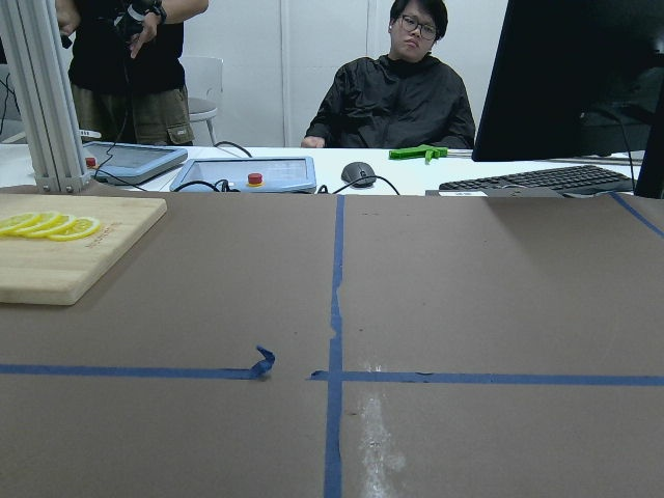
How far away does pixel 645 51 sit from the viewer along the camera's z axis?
0.720 metres

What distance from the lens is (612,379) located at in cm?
35.5

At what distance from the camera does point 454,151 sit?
1.351m

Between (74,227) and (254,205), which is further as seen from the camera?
(254,205)

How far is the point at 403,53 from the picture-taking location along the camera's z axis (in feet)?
5.701

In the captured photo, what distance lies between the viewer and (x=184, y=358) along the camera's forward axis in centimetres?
36.8

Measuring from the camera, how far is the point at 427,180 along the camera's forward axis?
1.125m

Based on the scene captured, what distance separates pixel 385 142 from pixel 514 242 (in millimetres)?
1154

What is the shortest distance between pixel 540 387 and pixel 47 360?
1.201 feet

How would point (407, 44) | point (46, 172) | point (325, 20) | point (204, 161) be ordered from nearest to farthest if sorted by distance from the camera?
point (46, 172) → point (204, 161) → point (407, 44) → point (325, 20)

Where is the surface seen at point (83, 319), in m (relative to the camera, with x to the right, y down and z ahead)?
(-0.215, 0.062, 0.412)

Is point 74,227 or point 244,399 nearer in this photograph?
point 244,399

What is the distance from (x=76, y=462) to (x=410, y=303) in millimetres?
286

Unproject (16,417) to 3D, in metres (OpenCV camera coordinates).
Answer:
(-0.207, 0.111, 0.311)

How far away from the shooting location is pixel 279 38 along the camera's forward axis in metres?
2.430

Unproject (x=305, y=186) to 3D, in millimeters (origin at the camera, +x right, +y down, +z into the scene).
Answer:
(-57, -125, 980)

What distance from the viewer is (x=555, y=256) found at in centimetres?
53.7

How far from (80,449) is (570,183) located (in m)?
1.041

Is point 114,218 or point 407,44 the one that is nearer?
point 114,218

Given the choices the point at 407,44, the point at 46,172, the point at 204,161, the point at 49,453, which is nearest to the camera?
the point at 49,453

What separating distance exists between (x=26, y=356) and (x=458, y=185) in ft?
2.841

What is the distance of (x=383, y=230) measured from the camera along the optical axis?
0.592m

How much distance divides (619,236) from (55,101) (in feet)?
2.440
